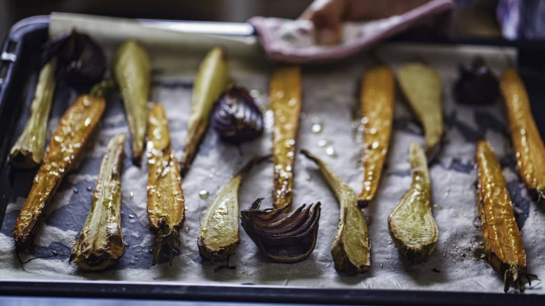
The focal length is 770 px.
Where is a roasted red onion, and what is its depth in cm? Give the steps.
Position in the image: (282, 230)
Edges: (242, 223), (316, 237)
Apparent size = √((316 - 242)² + (237 - 223)²) = 75 px
Real size ≈ 6.0 cm
Depth = focal length × real size / apparent size = 770 × 6.0 / 75 = 61.6 cm
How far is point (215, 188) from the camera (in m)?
0.672
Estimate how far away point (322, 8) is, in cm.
81.0
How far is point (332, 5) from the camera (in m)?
0.813
